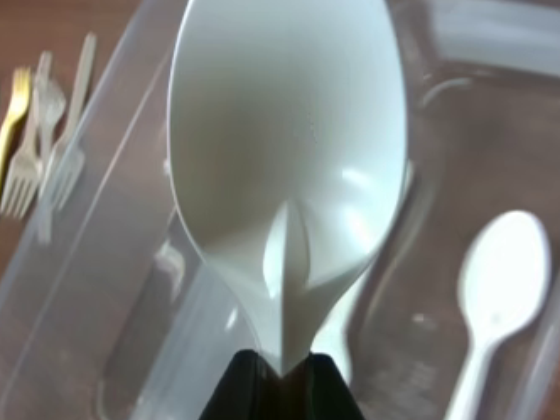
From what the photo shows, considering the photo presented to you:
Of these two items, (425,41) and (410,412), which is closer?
(410,412)

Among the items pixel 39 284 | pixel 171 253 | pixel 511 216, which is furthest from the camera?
pixel 39 284

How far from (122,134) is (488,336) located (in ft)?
1.022

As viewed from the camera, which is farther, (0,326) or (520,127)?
(0,326)

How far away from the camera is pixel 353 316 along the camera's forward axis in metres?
0.312

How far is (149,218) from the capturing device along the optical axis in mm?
404

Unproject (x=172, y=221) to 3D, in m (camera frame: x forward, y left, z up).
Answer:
(0.394, 0.077, -0.008)

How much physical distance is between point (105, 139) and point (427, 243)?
0.279m

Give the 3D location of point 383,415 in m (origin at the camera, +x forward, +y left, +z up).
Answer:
(0.291, -0.054, -0.107)

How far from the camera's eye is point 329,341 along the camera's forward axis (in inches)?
12.35

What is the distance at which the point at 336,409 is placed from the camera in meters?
0.072

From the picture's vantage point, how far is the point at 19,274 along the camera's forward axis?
0.454 metres

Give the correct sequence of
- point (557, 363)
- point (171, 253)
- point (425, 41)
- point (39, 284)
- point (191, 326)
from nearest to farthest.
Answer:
point (557, 363), point (425, 41), point (191, 326), point (171, 253), point (39, 284)

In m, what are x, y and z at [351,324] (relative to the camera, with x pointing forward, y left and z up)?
(0.312, -0.040, -0.064)

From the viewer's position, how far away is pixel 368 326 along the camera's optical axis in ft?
1.006

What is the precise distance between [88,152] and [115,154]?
3.2cm

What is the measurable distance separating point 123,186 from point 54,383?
152 millimetres

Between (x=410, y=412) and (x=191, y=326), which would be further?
(x=191, y=326)

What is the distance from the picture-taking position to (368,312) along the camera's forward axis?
30.9 centimetres

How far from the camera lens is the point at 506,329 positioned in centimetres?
27.1

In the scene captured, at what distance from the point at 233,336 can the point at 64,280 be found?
0.161 m

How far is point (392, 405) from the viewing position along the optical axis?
29.0 centimetres

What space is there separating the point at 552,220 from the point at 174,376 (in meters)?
0.243
